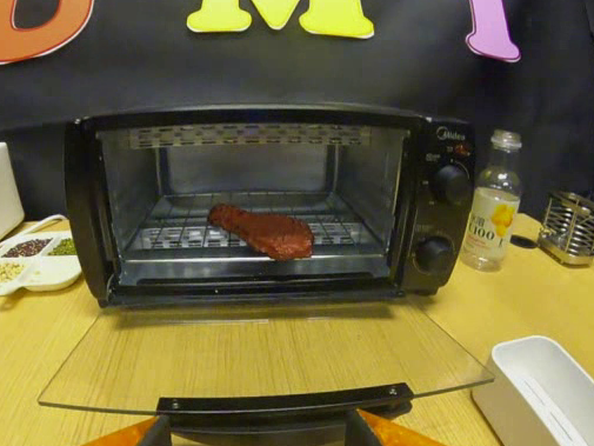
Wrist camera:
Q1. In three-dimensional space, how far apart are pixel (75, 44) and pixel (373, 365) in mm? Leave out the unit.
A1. 685

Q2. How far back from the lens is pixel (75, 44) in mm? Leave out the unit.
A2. 495

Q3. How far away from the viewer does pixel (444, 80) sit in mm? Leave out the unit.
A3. 656

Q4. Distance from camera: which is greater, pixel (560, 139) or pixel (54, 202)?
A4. pixel (560, 139)

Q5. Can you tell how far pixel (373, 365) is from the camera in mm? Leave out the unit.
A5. 269

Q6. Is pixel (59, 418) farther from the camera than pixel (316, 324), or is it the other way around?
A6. pixel (316, 324)

